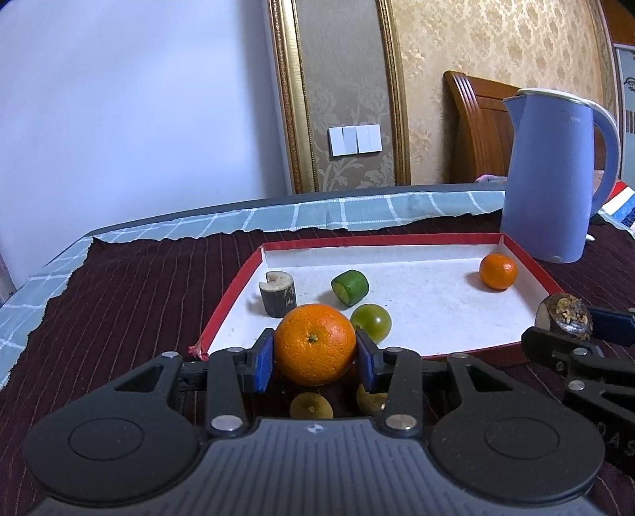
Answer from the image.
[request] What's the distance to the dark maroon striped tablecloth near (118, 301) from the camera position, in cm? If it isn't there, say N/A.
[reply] 34.7 cm.
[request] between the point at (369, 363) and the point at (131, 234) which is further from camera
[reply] The point at (131, 234).
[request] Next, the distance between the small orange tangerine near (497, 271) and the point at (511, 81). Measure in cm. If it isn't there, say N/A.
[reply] 133.4 cm.
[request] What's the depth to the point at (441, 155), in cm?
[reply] 103.1 cm.
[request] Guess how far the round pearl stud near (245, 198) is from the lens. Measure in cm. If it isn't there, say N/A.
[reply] N/A
